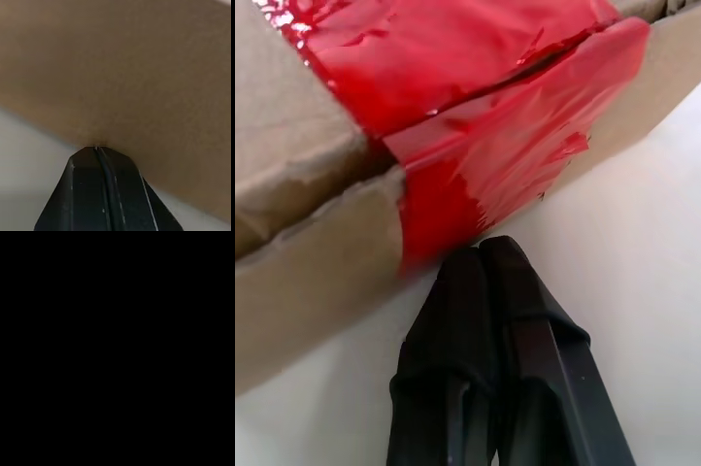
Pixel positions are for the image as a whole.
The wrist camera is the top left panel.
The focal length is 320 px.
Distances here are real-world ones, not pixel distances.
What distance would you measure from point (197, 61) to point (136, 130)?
0.025m

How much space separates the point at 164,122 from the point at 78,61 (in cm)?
2.6

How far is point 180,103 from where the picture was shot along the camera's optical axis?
78 millimetres

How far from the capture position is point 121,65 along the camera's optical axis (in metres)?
0.077

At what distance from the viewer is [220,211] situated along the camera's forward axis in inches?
3.99

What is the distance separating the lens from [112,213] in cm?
6.3

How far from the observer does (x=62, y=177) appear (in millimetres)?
75

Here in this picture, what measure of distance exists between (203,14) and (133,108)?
0.028m

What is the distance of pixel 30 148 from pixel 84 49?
40 mm

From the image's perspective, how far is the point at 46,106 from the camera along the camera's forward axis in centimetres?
9.6

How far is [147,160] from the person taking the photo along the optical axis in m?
0.092

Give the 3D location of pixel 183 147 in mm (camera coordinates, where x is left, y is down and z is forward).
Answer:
(-17, 8, 87)

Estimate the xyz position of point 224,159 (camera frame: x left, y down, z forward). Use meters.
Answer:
(-0.028, 0.012, 0.086)

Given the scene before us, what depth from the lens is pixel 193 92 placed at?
2.96 inches

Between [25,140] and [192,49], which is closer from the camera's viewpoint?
[192,49]
